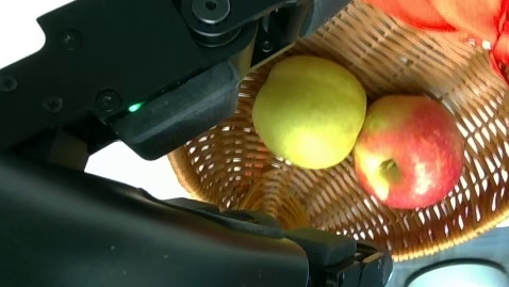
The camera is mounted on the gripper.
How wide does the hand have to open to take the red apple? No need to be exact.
6 centimeters.

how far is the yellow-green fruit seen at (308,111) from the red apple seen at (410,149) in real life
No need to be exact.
6 centimeters.

